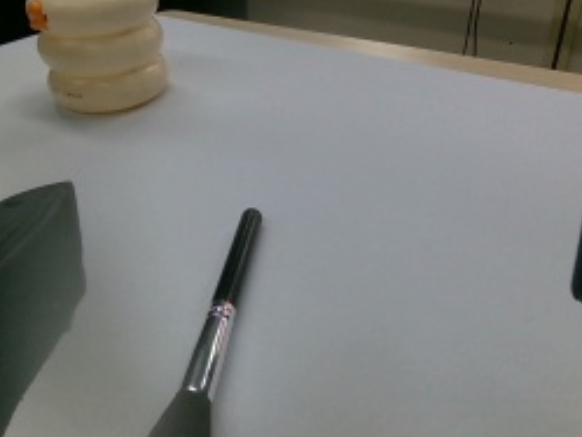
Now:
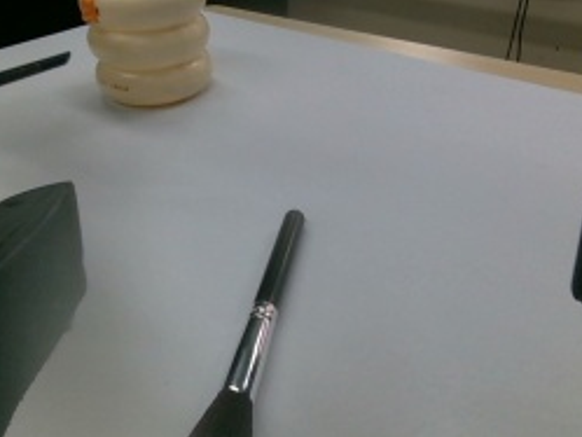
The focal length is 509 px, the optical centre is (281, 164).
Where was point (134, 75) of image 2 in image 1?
[87, 82]
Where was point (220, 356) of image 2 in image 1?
[177, 357]
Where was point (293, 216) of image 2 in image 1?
[251, 213]
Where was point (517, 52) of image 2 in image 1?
[473, 47]
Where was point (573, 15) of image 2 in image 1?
[524, 10]
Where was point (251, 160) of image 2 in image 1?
[208, 161]
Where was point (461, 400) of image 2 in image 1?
[417, 385]
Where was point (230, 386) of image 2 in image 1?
[187, 387]
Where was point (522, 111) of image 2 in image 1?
[473, 102]
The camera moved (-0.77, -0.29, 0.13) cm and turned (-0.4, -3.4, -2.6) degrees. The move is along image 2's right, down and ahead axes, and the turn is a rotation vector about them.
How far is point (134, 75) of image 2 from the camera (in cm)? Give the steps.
Same point in image 1: (87, 82)
Lens distortion: small
Corrected for the turn = (87, 82) rotated by (0.4, 3.4, 2.6) degrees = (125, 72)
Disparity in x = 125 - 134 = -9 px, too small to triangulate
Depth by eye ~ 41.0 cm
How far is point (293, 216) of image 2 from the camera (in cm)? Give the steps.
Same point in image 1: (251, 213)
Lens distortion: small
Corrected for the turn = (251, 213) rotated by (0.4, 3.4, 2.6) degrees = (279, 209)
Disparity in x = 279 - 293 = -14 px
Pixels from centre = 279 - 281 = -2 px
Depth = (focal length * move right - pixels from centre * move ahead) / disparity = (509 * (-0.77) - (-2) * 0.13) / (-14) = (-391.93 - (-0.26)) / (-14) = -391.67 / (-14) = 28.0 cm
